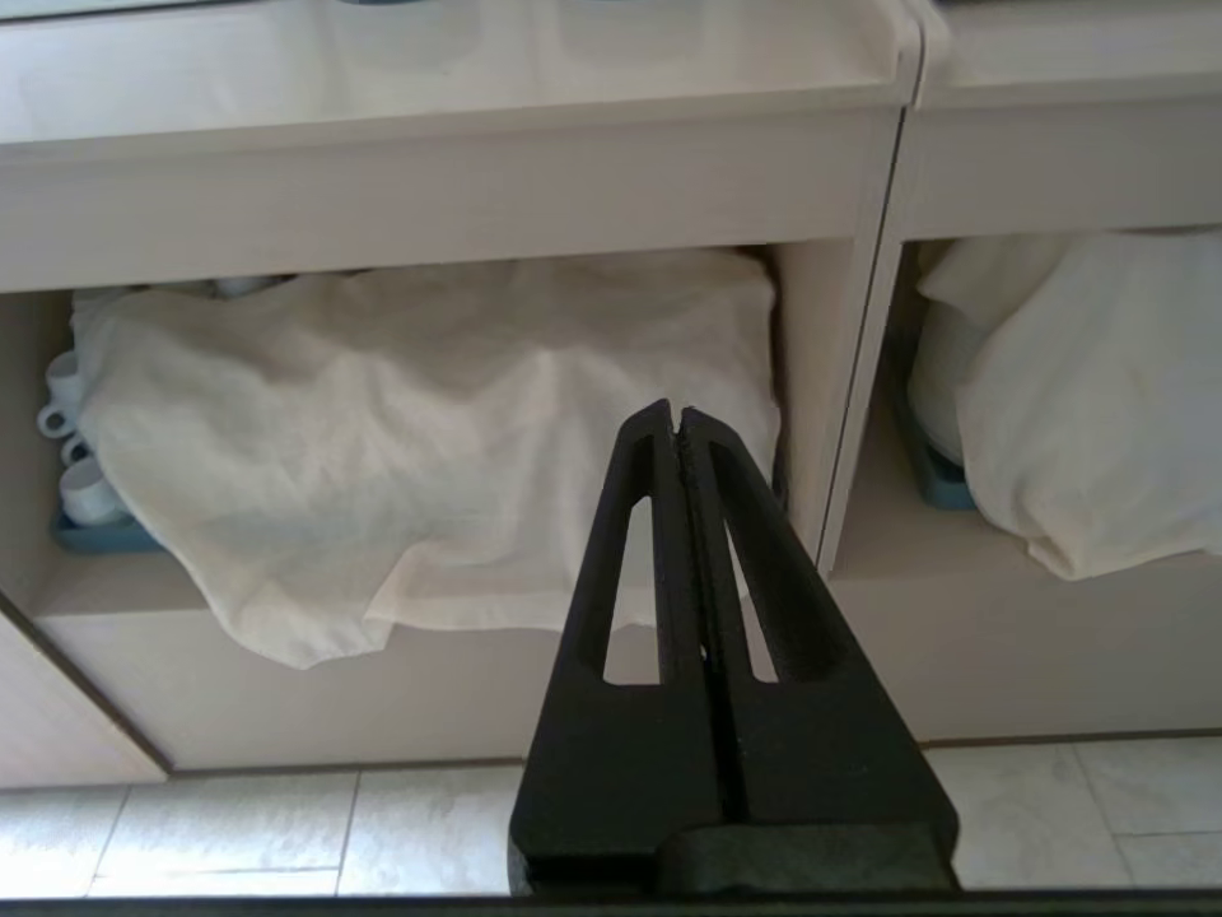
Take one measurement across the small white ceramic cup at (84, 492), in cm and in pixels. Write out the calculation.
Actual size ≈ 7.0 cm
Edges: (70, 468), (103, 523)
Size in the image = √((103 − 70)² + (523 − 468)²) = 64 px
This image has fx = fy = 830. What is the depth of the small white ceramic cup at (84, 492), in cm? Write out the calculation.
Distance from the camera = focal length × actual size ÷ size in the image = 830 × 7.0 ÷ 64 = 90.8 cm
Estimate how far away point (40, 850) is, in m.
1.083
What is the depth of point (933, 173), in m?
0.531
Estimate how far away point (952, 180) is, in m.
0.535
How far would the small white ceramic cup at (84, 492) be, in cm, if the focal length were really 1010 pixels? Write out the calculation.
Distance from the camera = focal length × actual size ÷ size in the image = 1010 × 7.0 ÷ 64 = 110.5 cm
